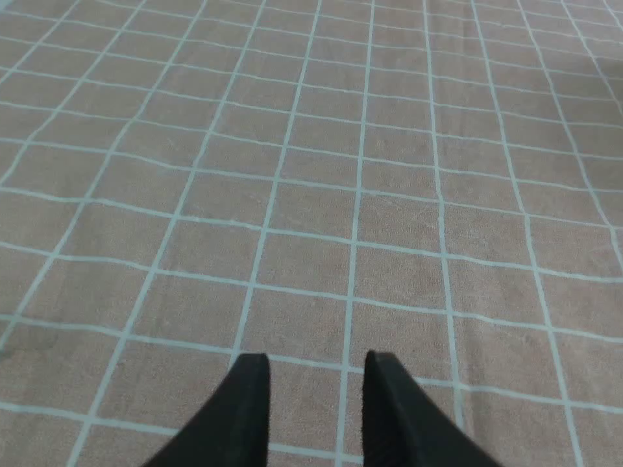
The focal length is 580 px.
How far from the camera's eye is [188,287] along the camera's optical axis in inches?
10.79

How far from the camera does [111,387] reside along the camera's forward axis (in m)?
0.232

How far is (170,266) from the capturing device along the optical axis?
282 millimetres

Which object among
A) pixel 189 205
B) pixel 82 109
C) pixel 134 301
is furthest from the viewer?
pixel 82 109

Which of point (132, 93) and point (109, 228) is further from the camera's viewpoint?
point (132, 93)

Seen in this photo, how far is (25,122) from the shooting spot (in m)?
0.351

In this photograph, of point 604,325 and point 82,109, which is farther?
point 82,109

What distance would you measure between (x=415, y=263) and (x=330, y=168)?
0.086 m

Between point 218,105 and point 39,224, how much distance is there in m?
0.148

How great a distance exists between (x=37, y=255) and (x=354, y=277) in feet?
0.503

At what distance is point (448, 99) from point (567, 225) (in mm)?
138

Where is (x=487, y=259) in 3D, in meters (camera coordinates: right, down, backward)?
(0.093, 0.014, -0.313)

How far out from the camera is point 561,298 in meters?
0.299

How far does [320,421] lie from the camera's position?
0.764ft

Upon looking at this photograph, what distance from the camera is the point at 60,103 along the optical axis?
0.371 meters

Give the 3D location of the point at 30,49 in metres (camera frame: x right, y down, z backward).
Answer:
(-0.199, -0.131, -0.414)

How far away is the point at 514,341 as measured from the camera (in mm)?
275

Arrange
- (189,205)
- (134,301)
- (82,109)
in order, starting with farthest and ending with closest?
1. (82,109)
2. (189,205)
3. (134,301)

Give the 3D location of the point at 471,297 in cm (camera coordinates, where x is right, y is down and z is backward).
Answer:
(7.9, 3.2, -29.2)

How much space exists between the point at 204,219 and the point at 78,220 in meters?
0.063

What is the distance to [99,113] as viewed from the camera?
0.367 meters
